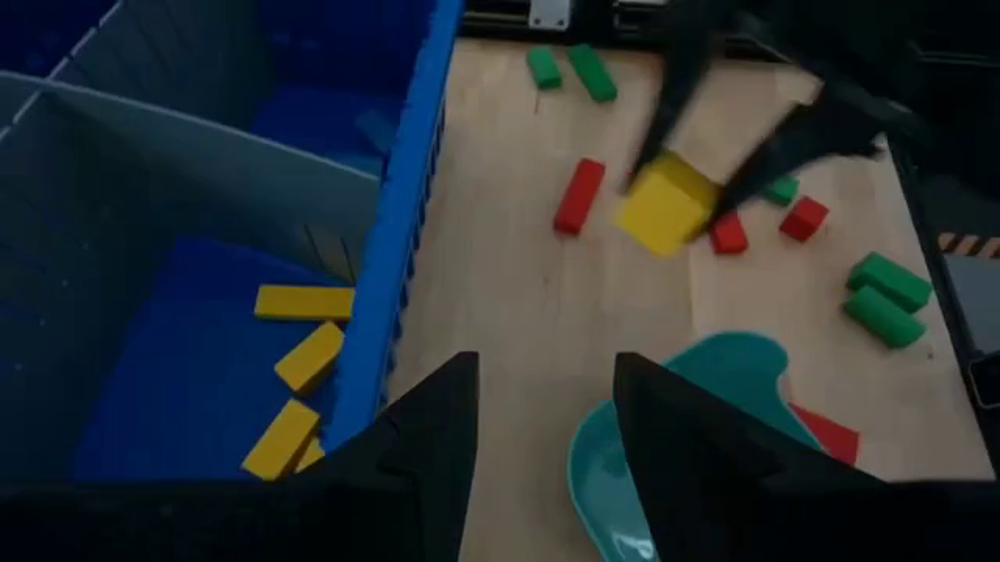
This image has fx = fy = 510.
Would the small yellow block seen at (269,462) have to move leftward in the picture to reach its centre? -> No
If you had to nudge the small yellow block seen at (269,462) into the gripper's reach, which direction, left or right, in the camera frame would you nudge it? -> Right
